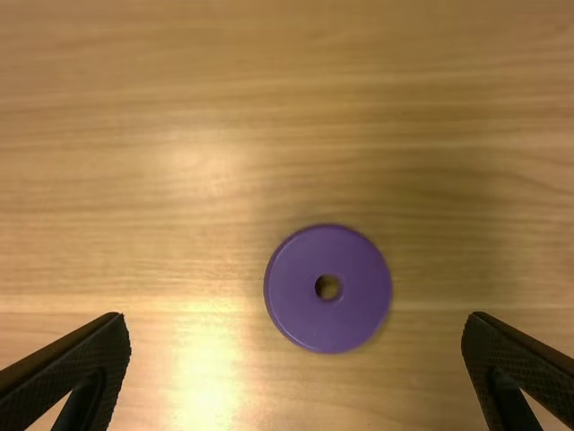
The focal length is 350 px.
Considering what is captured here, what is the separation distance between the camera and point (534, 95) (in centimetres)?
24.6

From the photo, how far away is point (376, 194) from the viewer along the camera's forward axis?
0.236m

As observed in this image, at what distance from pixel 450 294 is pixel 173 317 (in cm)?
17.8

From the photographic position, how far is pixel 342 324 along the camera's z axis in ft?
0.669

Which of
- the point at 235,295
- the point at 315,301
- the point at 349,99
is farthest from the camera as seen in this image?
the point at 349,99

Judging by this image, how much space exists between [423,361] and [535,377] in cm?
17.4

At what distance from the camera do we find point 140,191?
0.784ft

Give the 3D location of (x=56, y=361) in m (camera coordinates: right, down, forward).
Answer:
(-0.043, 0.027, 0.063)

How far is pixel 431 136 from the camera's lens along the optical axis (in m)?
0.242

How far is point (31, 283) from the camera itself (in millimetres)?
229

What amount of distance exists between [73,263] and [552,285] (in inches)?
12.34

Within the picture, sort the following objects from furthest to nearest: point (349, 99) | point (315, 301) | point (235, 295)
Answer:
point (349, 99) → point (235, 295) → point (315, 301)

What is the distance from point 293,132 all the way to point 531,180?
16.5cm

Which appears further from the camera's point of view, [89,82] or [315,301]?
[89,82]

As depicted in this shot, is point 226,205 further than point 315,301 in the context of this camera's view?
Yes

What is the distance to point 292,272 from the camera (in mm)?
209

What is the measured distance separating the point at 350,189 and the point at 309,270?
6.4 cm

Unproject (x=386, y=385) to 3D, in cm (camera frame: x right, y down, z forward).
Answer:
(5.9, 10.6, 21.5)

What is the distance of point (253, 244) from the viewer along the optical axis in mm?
232

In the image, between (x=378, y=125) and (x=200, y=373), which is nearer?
(x=200, y=373)

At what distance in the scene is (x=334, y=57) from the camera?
25.4cm

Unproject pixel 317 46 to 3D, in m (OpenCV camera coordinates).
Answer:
(0.020, -0.122, 0.255)

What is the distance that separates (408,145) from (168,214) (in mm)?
170
